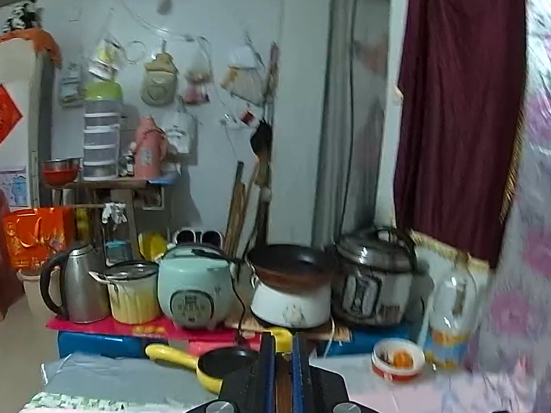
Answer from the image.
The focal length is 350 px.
**Sweeping your eyes across from the left edge, would the steel kettle be seen before or after the midpoint?**
before

**Imagine a barrier running down the right edge of the frame. Which would be nearer to it sideways, the silver pressure cooker @ x=373, y=275 or the steel kettle?**
the silver pressure cooker

**In a swap of the silver pressure cooker @ x=373, y=275 and the mint-green rice cooker @ x=192, y=289, is the silver pressure cooker @ x=373, y=275's trip across the image toward the left or right?**
left

**Pushed sideways the long way to the frame's border, which border does the mint-green rice cooker @ x=192, y=289 hit, right or left?**
right

